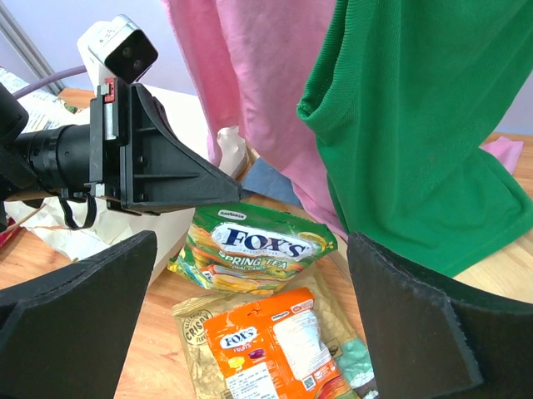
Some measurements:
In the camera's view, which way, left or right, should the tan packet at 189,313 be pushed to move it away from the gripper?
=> left
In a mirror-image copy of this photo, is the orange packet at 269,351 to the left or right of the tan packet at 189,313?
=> left
